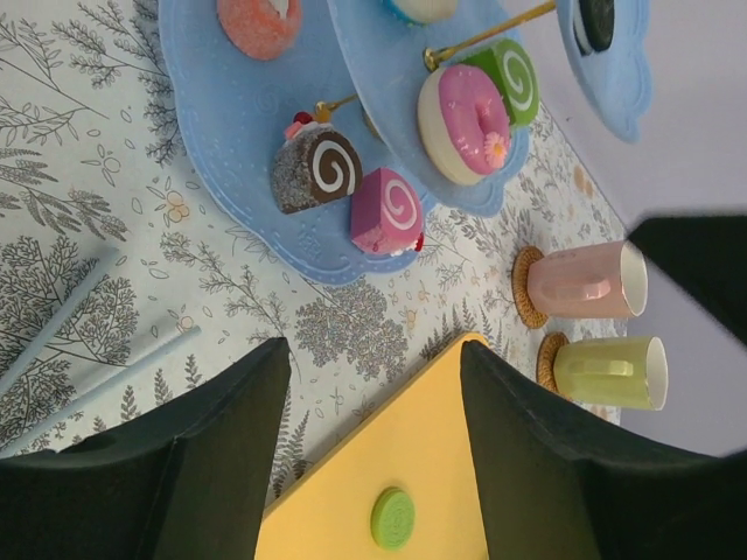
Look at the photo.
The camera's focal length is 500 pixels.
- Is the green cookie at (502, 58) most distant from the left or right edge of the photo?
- left
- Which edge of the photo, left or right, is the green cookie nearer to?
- right
